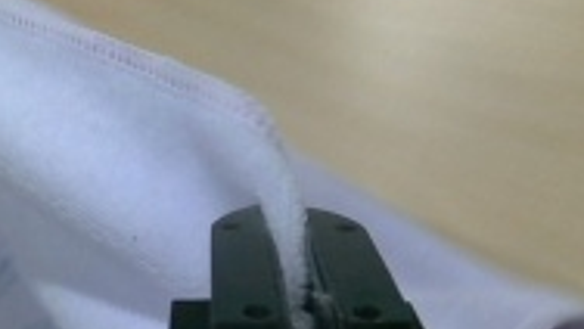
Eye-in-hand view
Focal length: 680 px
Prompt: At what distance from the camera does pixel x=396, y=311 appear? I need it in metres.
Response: 0.078 metres

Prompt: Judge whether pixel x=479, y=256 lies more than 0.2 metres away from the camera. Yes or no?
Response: yes

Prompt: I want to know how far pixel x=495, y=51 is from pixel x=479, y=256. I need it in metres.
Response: 0.126 metres

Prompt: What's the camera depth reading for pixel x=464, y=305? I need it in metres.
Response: 0.224 metres

